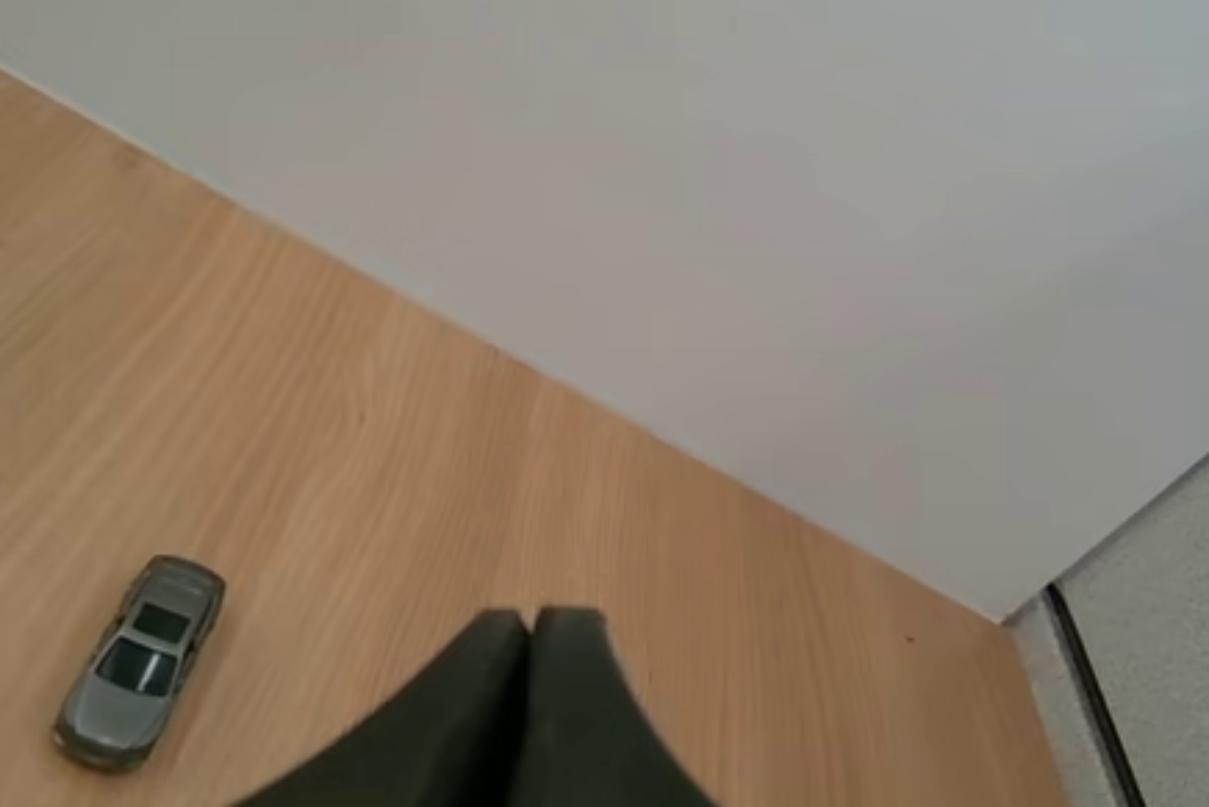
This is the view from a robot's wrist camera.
Estimate the small grey toy car's real width, not how big it looks in the image. Answer in a sentence. Answer: The small grey toy car has a width of 25mm.
Looking at this picture, how long is the small grey toy car? Answer in a sentence. Answer: Lengthwise, the small grey toy car comes in at around 63mm.
From this vantage point, how far off is the small grey toy car? Answer in a sentence. Answer: From the lens, the small grey toy car is about 286mm away.
